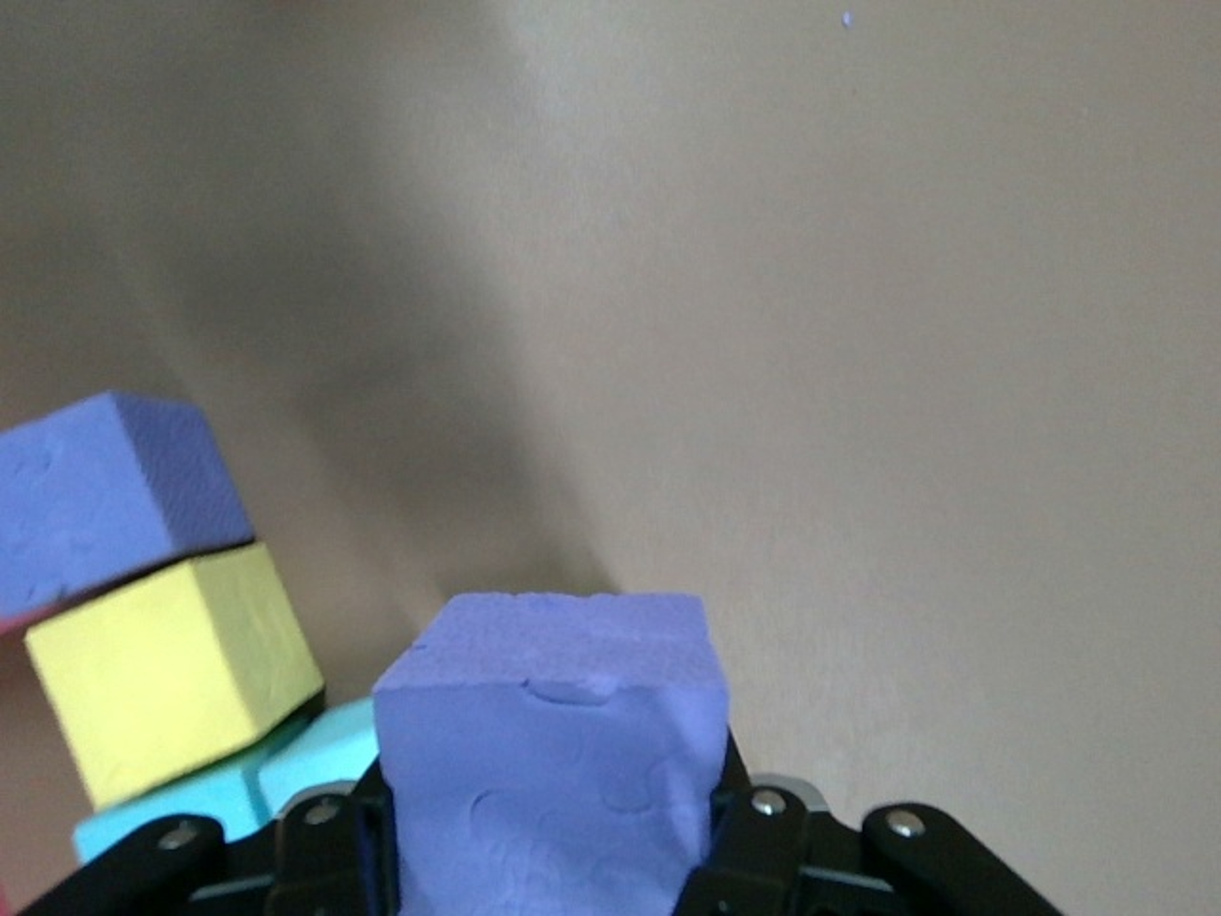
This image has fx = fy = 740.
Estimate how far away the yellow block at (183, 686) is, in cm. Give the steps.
Physical span ~ 6.5 cm
Edge pixels: (138, 580), (215, 759)
Span in the image = sqrt((215 - 138)**2 + (759 - 580)**2) = 195 px
Depth = focal length * physical span / span in the image = 740 * 6.5 / 195 = 24.7 cm
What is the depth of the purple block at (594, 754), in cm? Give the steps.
Physical span ~ 5.5 cm
Edge pixels: (382, 754), (724, 754)
Span in the image = 724 - 382 = 342 px
Depth = focal length * physical span / span in the image = 740 * 5.5 / 342 = 11.9 cm
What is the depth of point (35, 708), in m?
0.301
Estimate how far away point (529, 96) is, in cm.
31.0
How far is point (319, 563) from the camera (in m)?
0.305
